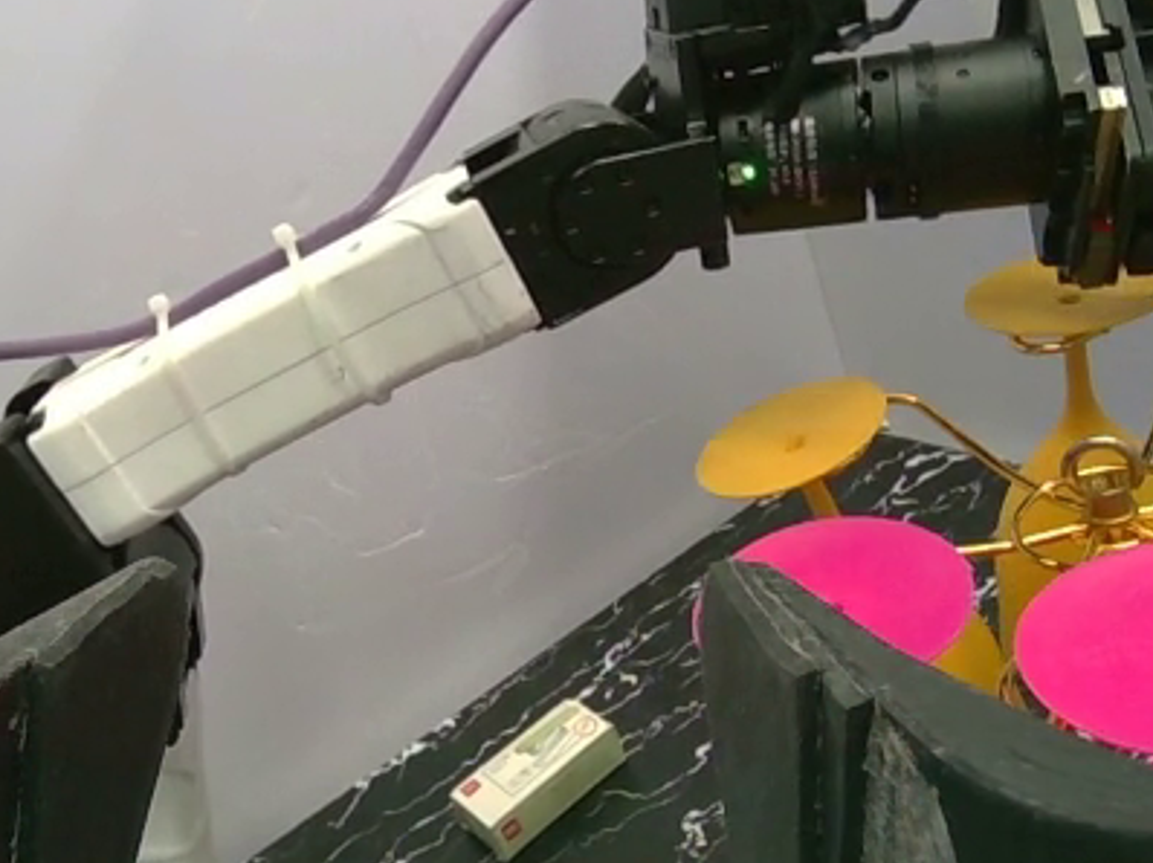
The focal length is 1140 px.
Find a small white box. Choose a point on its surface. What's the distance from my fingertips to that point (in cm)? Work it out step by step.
Where the fingertips would meet: pixel (440, 579), depth ≈ 14.9 cm
Small white box: pixel (540, 780), depth ≈ 75.8 cm
Forward = object depth − fingertip depth = 75.8 − 14.9 = 60.9 cm
Right of the fingertips ≈ 3.3 cm
Down from the fingertips ≈ 20.2 cm
Straight-line distance = √(forward² + right² + down²) = √(60.9² + 3.3² + 20.2²) = 64.2 cm
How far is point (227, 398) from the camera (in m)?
0.397
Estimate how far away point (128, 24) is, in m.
0.740
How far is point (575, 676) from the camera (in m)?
0.904
